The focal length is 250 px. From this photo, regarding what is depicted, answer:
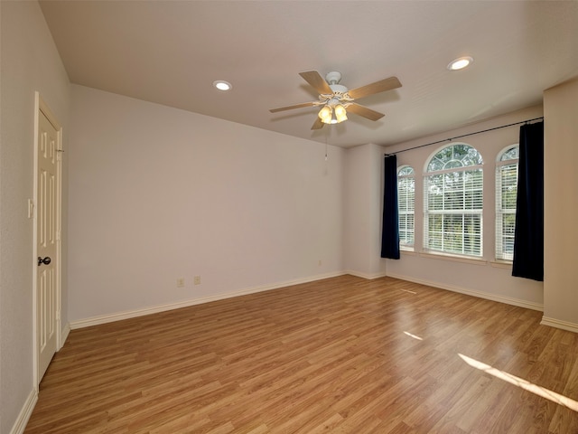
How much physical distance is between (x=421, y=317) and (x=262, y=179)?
323 cm

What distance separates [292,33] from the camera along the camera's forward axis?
6.73 feet

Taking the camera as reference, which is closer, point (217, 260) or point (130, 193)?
point (130, 193)

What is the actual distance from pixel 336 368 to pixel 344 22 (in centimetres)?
289

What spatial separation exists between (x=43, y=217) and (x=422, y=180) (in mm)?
5522

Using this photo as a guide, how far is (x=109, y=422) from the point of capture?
62.7 inches

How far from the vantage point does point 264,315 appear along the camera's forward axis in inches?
132

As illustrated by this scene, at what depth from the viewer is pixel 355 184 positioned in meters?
5.50

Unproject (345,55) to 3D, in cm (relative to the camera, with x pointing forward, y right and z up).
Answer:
(233, 54, 153)

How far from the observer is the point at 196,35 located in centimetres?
210

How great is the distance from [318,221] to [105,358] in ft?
13.0

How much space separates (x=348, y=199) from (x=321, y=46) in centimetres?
377

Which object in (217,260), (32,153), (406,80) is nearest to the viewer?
(32,153)

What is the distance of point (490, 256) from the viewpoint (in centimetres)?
396

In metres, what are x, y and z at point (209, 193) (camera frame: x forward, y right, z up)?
(3.85, -1.25, 0.36)

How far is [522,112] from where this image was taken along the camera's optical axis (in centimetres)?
362

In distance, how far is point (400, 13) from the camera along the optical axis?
6.06 feet

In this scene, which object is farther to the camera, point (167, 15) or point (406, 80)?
point (406, 80)

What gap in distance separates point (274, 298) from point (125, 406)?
8.03ft

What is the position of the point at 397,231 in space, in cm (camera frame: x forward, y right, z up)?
(510, 226, -29)

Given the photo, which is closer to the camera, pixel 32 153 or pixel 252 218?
pixel 32 153

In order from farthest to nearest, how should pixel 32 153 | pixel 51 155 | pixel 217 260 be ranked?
pixel 217 260 > pixel 51 155 > pixel 32 153

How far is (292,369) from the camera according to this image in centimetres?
217
